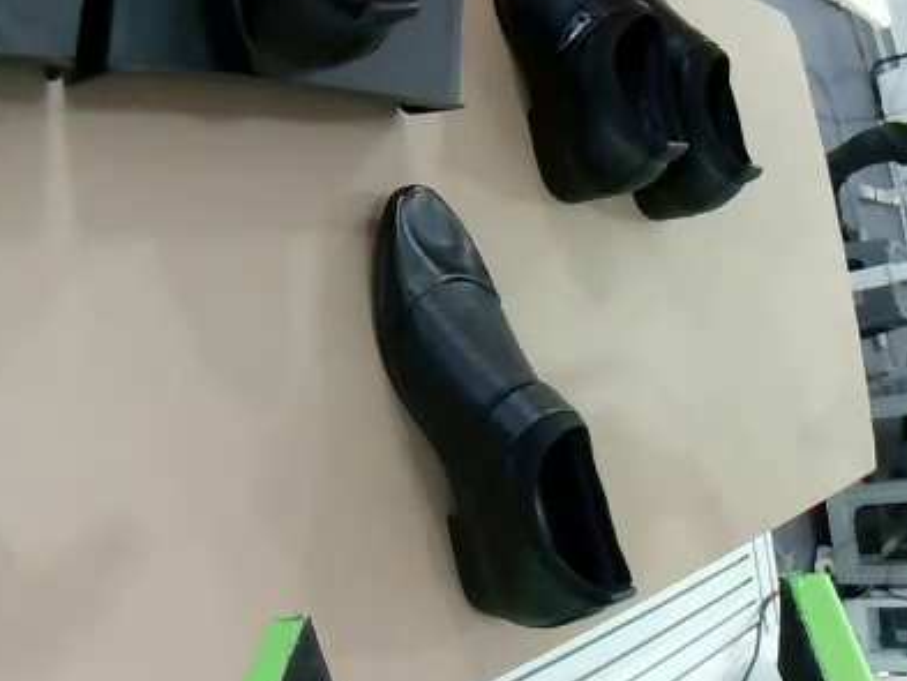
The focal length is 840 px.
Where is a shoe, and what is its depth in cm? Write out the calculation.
Pixel: (541, 562)
Endpoints: (411, 189), (565, 621)
Size in pixels = sqrt((565 - 411)^2 + (621 - 189)^2) = 459 px
Real size ≈ 26.8 cm
Distance = focal length * real size / size in pixels = 840 * 26.8 / 459 = 49.0 cm
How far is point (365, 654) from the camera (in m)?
0.456
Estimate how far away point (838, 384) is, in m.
0.945
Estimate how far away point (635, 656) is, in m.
0.840
